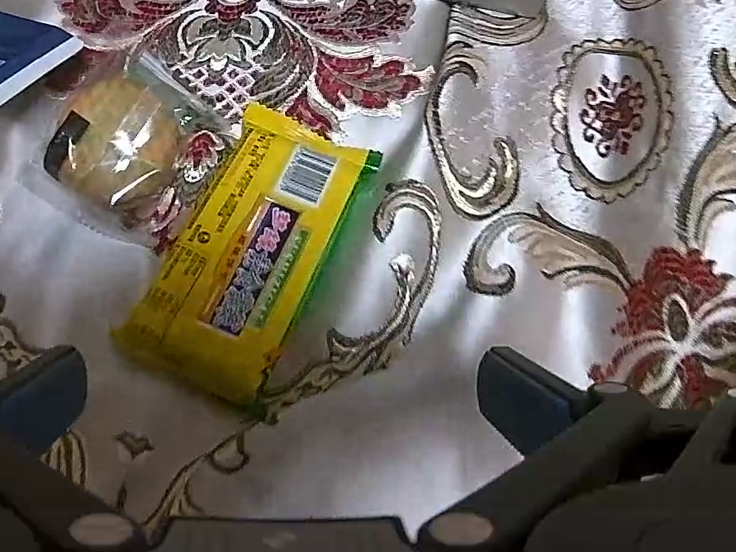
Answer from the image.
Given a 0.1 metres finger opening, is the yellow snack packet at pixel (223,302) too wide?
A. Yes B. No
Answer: B
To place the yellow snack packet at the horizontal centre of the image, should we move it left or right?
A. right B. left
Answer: A
